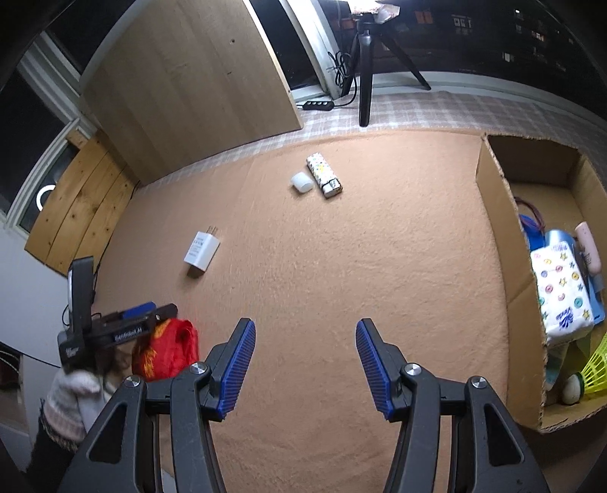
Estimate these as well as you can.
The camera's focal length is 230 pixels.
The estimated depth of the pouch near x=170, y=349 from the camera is 208 mm.
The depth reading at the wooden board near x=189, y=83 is 309 mm.
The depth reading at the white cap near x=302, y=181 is 285 mm.
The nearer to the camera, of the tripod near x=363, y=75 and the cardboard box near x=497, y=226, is the cardboard box.
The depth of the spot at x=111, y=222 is 552 mm.
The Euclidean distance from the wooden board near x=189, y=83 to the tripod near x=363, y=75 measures 320 mm.
